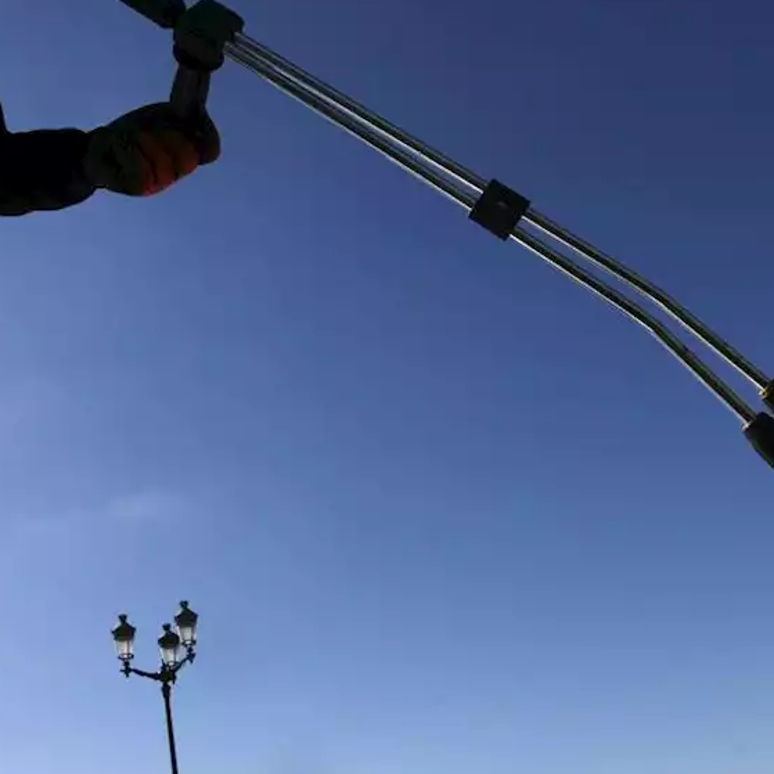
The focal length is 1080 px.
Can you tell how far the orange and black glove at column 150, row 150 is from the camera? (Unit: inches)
41.7 inches or so.
